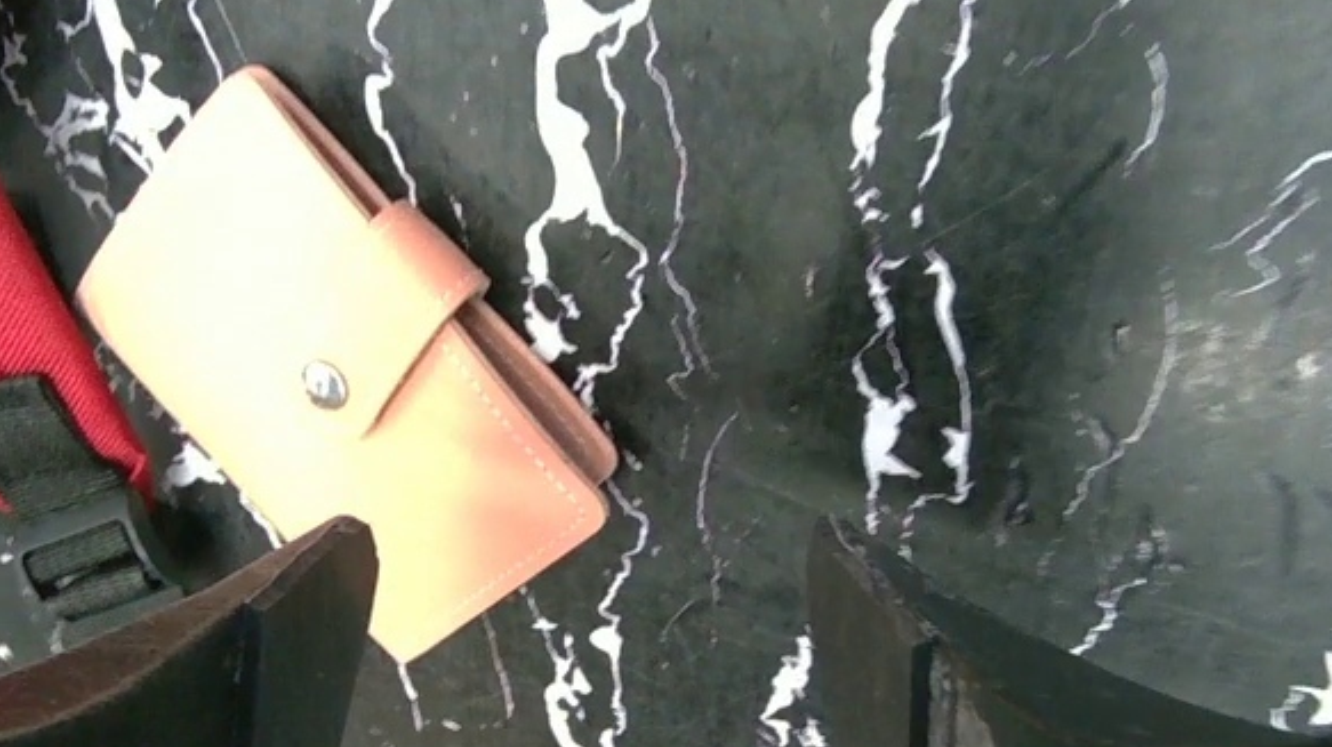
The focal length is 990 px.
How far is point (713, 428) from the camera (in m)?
0.18
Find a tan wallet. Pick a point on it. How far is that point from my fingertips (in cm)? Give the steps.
Where the fingertips would meet: at (584, 539), depth ≈ 14.9 cm
Tan wallet: at (282, 291), depth ≈ 18.2 cm
Ahead = object depth - fingertip depth = 18.2 - 14.9 = 3.3 cm
Right of the fingertips ≈ -5.8 cm
Down from the fingertips ≈ -4.2 cm
Straight-line distance = sqrt(ahead^2 + right^2 + down^2) = sqrt(3.3^2 + (-5.8)^2 + (-4.2)^2) = 7.9 cm
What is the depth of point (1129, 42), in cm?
13.6
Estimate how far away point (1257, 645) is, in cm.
16.4
